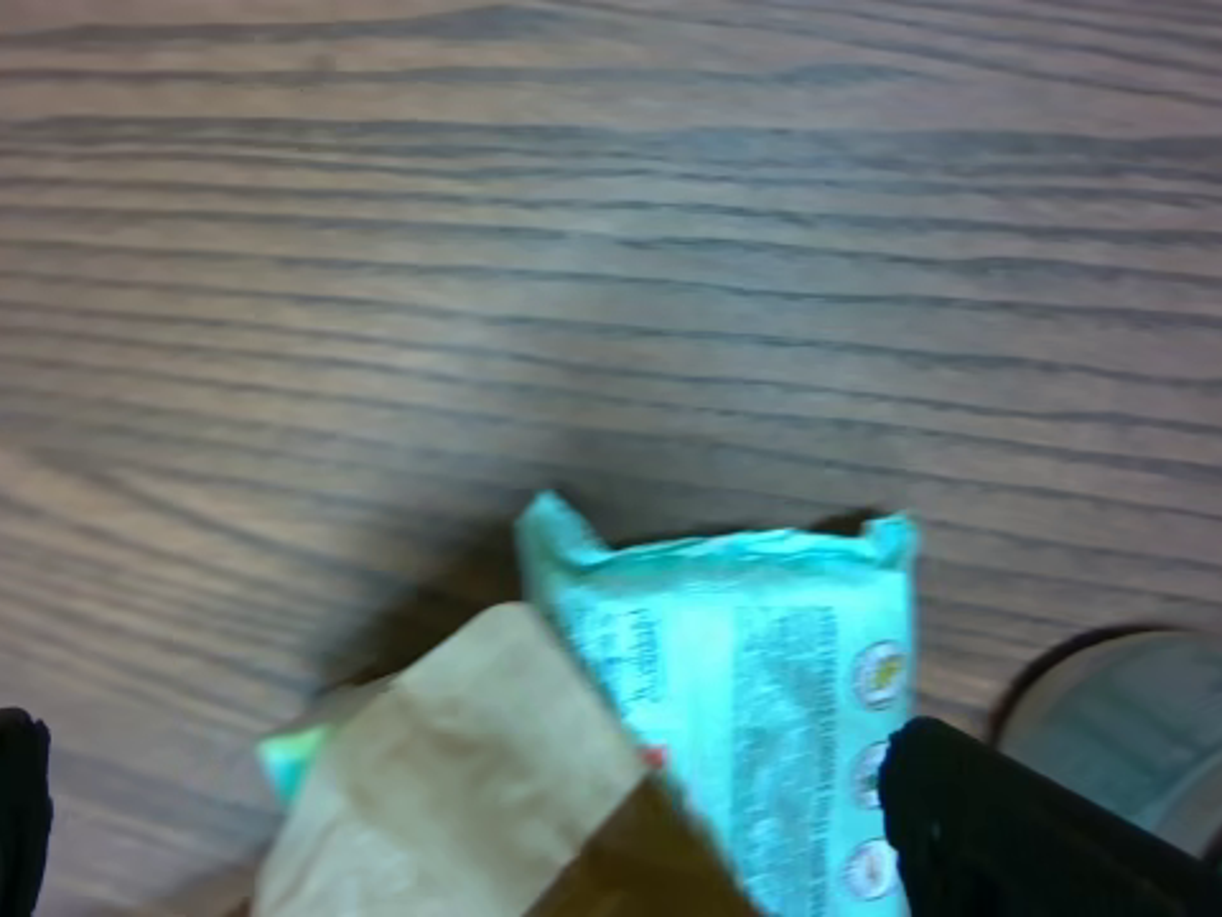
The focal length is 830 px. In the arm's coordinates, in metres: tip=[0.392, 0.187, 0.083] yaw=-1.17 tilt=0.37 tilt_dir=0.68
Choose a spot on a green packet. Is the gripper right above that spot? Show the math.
Green packet: at (734, 668)
Going straight down, the gripper lands at: (524, 625)
Error right in the picture ≈ 0.038 m
Error up in the picture ≈ -0.008 m
Picture right, in the arm's axes = (cos(yaw), sin(yaw)) = (cos(-1.17), sin(-1.17)) = (0.390, -0.921)
Picture up, in the arm's axes = (-sin(yaw), cos(yaw)) = (0.921, 0.390)
Move = error right · picture right + error up · picture up = 0.038 · (0.390, -0.921) + (-0.008) · (0.921, 0.390) = (0.007, -0.038) m
Goal = tip + move = (0.392, 0.187) + (0.007, -0.038) = (0.399, 0.149) m
Distance to move = √(0.007² + (-0.038)²) = 0.039 m
Lined up (within 0.02 m)? 0.039 ≥ 0.02, so no
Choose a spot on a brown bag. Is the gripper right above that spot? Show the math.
Brown bag: at (446, 790)
Going straight down, the gripper lands at: (524, 625)
Error right in the picture ≈ -0.013 m
Error up in the picture ≈ -0.027 m
Picture right, in the arm's axes = (cos(yaw), sin(yaw)) = (cos(-1.17), sin(-1.17)) = (0.390, -0.921)
Picture up, in the arm's axes = (-sin(yaw), cos(yaw)) = (0.921, 0.390)
Move = error right · picture right + error up · picture up = -0.013 · (0.390, -0.921) + (-0.027) · (0.921, 0.390) = (-0.030, 0.001) m
Goal = tip + move = (0.392, 0.187) + (-0.030, 0.001) = (0.362, 0.188) m
Distance to move = √((-0.030)² + 0.001²) = 0.030 m
Lined up (within 0.02 m)? 0.030 ≥ 0.02, so no
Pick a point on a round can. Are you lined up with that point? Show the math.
Round can: at (1159, 727)
Going straight down, the gripper lands at: (524, 625)
Error right in the picture ≈ 0.105 m
Error up in the picture ≈ -0.013 m
Picture right, in the arm's axes = (cos(yaw), sin(yaw)) = (cos(-1.17), sin(-1.17)) = (0.390, -0.921)
Picture up, in the arm's axes = (-sin(yaw), cos(yaw)) = (0.921, 0.390)
Move = error right · picture right + error up · picture up = 0.105 · (0.390, -0.921) + (-0.013) · (0.921, 0.390) = (0.029, -0.102) m
Goal = tip + move = (0.392, 0.187) + (0.029, -0.102) = (0.421, 0.085) m
Distance to move = √(0.029² + (-0.102)²) = 0.106 m
Lined up (within 0.02 m)? 0.106 ≥ 0.02, so no
